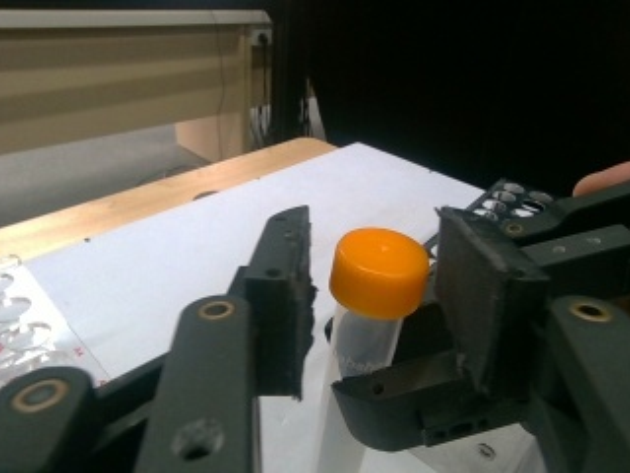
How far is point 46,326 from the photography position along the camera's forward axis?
204 millimetres

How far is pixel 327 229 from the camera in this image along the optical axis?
1.403 ft

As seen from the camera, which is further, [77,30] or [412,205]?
[77,30]

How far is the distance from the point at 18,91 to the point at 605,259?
1551 millimetres

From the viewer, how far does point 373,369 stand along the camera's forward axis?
10.7 cm

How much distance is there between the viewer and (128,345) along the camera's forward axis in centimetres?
28.5

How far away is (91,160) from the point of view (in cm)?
209.6

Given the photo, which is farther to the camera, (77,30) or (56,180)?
(56,180)

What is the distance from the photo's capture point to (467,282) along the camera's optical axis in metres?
0.09

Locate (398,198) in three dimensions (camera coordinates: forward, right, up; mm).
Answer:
(498, 98, 45)

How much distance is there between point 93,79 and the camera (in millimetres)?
1396

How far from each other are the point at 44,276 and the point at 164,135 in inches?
90.12

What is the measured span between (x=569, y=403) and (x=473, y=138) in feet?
3.78

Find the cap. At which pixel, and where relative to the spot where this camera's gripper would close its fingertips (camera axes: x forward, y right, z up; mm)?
(378,270), offset (-24, -1, -5)

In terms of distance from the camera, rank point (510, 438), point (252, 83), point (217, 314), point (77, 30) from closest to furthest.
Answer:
point (217, 314) → point (510, 438) → point (77, 30) → point (252, 83)

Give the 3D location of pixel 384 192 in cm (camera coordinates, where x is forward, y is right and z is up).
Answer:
(50.9, 8.4, 5.3)

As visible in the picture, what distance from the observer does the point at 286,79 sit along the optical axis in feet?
4.83

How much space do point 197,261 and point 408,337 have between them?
0.895 feet
